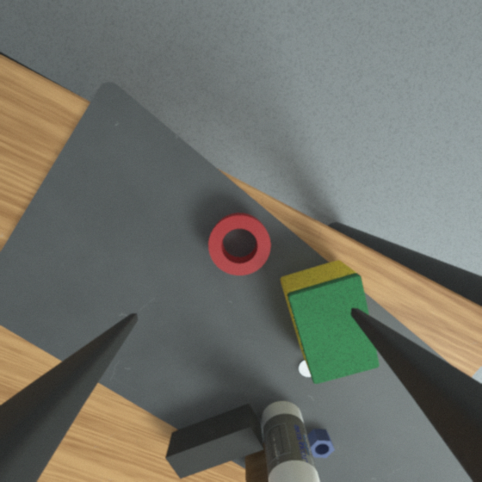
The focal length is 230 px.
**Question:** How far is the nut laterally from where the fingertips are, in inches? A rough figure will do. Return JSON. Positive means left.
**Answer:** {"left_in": -4}

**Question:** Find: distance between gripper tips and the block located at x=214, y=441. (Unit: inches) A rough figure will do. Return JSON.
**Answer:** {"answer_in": 9}

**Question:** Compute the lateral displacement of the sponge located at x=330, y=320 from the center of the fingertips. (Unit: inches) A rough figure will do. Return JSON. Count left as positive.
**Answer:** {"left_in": -3}

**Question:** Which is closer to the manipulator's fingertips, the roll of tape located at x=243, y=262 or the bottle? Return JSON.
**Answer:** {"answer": "roll of tape"}

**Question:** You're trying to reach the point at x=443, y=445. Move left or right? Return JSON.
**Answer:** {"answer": "right"}

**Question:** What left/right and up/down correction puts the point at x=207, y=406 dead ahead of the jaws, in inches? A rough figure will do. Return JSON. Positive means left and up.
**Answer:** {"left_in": 2, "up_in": -7}

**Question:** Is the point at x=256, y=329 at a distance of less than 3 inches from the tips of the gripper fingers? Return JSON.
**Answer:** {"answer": false}

